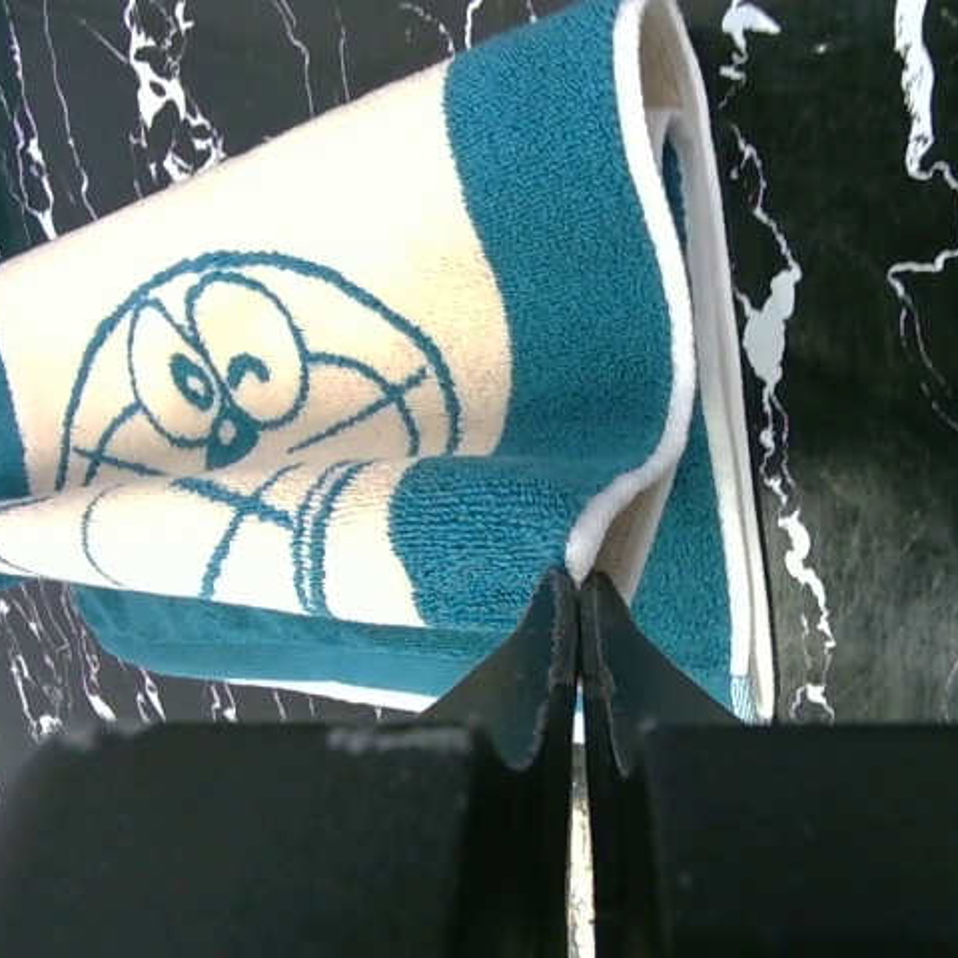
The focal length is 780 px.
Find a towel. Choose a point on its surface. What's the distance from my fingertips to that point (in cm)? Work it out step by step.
Where the fingertips would meet: pixel (579, 589), depth ≈ 14.9 cm
Towel: pixel (362, 380), depth ≈ 22.8 cm
Ahead = object depth - fingertip depth = 22.8 - 14.9 = 7.9 cm
Right of the fingertips ≈ -6.4 cm
Down from the fingertips ≈ -5.1 cm
Total distance = √(ahead² + right² + down²) = √(7.9² + (-6.4)² + (-5.1)²) = 11.4 cm
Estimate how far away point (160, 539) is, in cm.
20.4
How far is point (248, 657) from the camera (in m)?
0.288
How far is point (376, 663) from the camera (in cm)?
26.5
